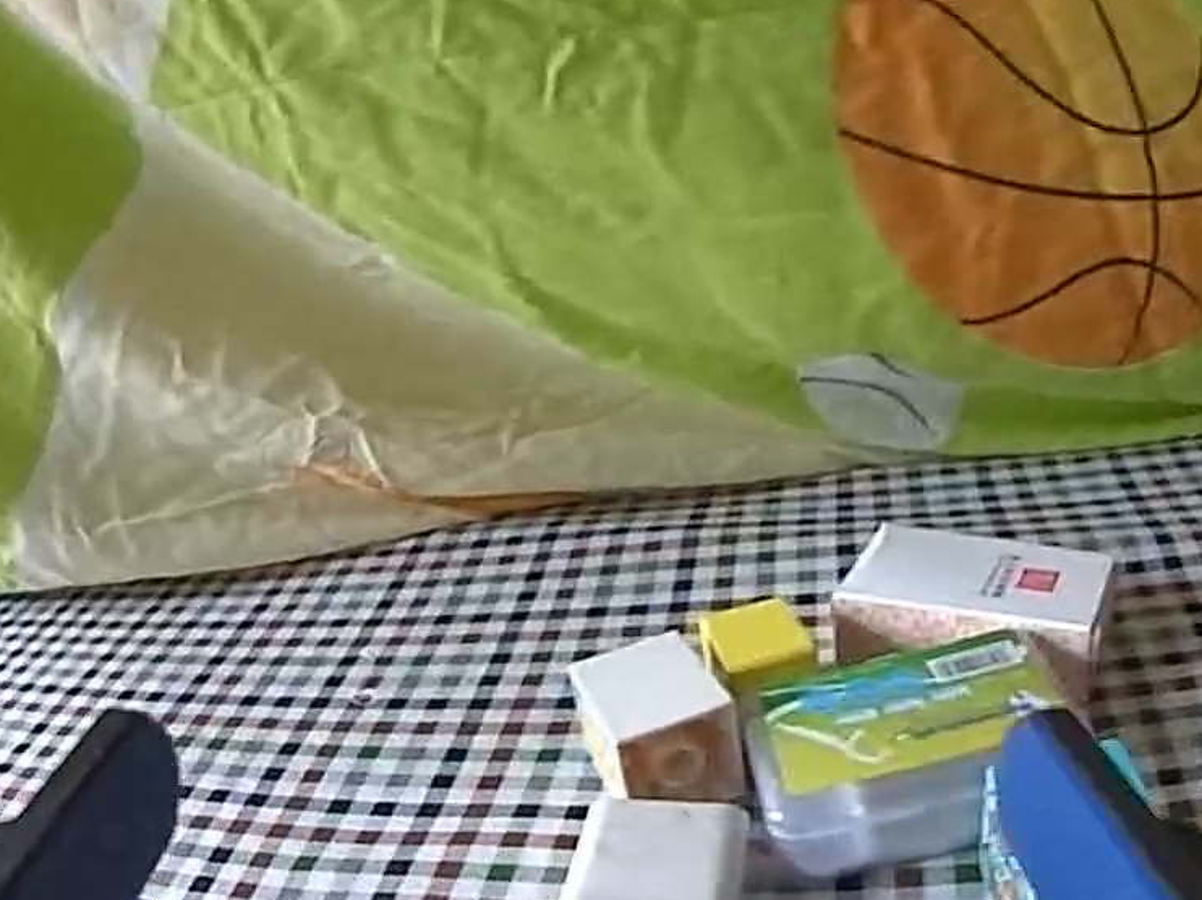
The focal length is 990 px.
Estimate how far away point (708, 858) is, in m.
0.20
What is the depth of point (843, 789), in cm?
20.3
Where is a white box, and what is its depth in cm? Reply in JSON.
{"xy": [922, 588], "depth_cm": 26.6}
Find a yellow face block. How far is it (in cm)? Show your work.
Position in the image: (752, 646)
Endpoints: (704, 660), (806, 626)
Span in the image = sqrt((806 - 704)^2 + (660 - 626)^2) = 108 px
Physical span ≈ 2.9 cm
Distance from the camera = focal length * physical span / span in the image = 990 * 2.9 / 108 = 26.6 cm
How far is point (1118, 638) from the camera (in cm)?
26.1
